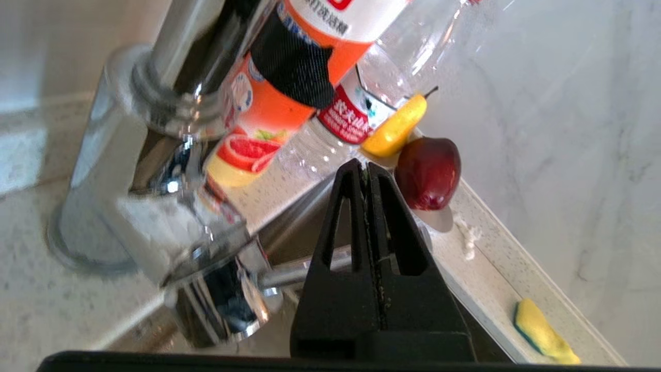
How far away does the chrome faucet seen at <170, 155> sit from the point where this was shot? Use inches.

It's 4.5 in away.

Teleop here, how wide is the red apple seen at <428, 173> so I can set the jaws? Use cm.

It measures about 7.3 cm.

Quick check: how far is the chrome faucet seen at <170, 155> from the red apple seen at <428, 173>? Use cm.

They're about 29.8 cm apart.

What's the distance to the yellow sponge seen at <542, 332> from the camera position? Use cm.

Depth: 38.9 cm.

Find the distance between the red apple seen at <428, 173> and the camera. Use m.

Maybe 0.365 m.

